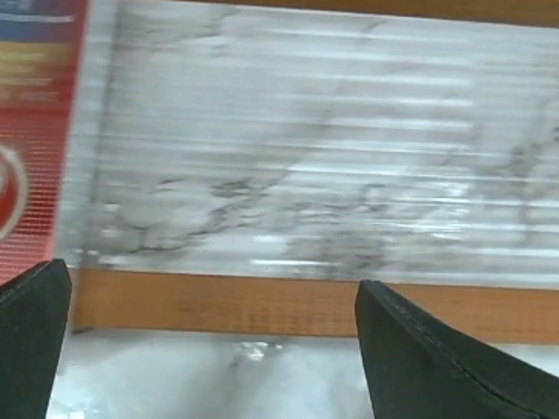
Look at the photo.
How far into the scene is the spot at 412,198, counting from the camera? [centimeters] 25.2
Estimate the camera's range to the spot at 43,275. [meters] 0.138
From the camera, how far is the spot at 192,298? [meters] 0.206
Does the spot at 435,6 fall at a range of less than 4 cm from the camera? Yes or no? no
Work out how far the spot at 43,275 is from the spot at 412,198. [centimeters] 16.0
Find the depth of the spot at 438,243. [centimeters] 24.8
